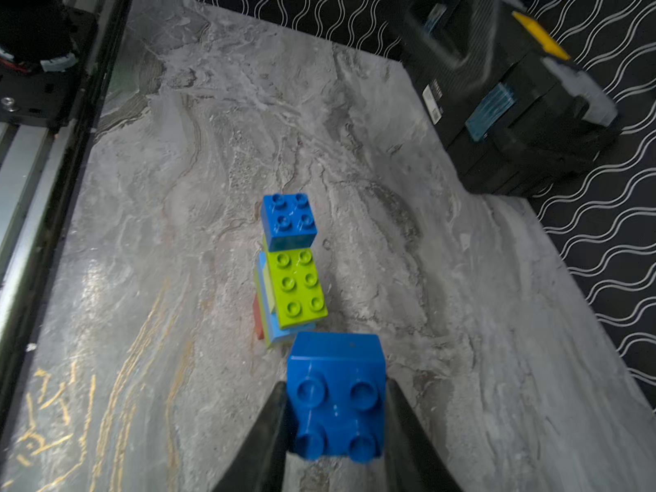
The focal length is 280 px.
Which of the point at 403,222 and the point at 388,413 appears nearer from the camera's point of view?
the point at 388,413

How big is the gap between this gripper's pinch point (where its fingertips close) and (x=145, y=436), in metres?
0.20

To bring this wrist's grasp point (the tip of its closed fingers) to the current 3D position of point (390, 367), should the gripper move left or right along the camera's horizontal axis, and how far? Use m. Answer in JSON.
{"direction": "right", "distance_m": 0.063}

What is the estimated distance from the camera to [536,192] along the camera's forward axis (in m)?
0.54

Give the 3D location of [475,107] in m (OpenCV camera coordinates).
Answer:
(0.254, -0.221, 0.458)

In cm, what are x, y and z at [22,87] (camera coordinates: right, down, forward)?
(-31.6, -15.4, 29.4)

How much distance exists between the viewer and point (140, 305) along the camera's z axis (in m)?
0.25

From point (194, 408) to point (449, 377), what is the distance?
262mm

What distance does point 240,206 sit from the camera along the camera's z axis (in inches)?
12.78

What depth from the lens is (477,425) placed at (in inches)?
11.73

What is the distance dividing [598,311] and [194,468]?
2.084 feet

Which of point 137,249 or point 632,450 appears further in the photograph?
point 632,450

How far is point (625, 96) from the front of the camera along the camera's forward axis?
437mm

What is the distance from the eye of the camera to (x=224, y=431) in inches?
8.88

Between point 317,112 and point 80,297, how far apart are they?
37.5cm

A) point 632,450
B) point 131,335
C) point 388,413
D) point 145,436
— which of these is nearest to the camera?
point 388,413

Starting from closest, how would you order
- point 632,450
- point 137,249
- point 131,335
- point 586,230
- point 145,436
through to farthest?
point 145,436 → point 131,335 → point 137,249 → point 632,450 → point 586,230

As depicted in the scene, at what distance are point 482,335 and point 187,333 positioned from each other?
34.5 centimetres

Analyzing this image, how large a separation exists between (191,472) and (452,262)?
368 millimetres

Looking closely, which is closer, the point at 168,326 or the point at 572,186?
the point at 168,326

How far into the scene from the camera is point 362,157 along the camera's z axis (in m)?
0.44

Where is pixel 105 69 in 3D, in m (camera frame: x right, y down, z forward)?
(-0.283, -0.211, 0.358)

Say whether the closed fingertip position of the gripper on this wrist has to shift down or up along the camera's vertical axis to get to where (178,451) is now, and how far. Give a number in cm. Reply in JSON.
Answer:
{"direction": "down", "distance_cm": 9.4}

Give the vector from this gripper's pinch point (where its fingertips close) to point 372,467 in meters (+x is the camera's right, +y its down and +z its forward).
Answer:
(0.036, 0.135, 0.151)

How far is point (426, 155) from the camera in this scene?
50.5cm

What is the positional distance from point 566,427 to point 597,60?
0.57 m

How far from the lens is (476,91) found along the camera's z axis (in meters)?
0.46
